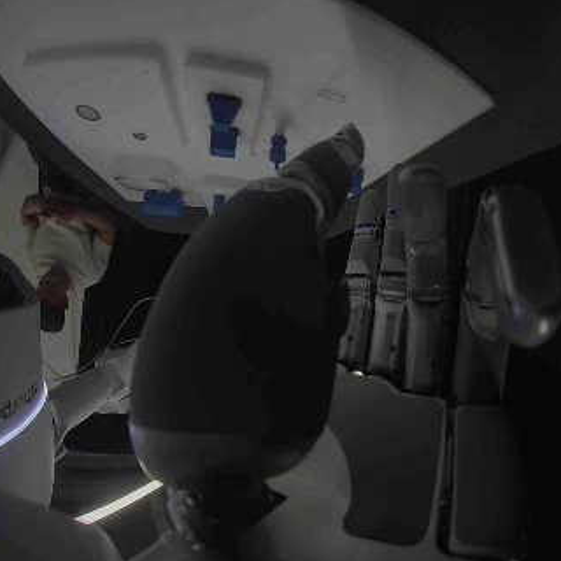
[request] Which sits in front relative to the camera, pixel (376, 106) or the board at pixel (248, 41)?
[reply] board at pixel (248, 41)
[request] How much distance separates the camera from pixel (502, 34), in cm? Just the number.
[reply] 6.4
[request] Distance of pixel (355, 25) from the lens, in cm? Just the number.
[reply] 8.7
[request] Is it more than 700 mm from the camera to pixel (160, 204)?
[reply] no
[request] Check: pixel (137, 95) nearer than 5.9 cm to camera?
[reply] no
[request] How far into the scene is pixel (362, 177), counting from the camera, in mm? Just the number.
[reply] 244
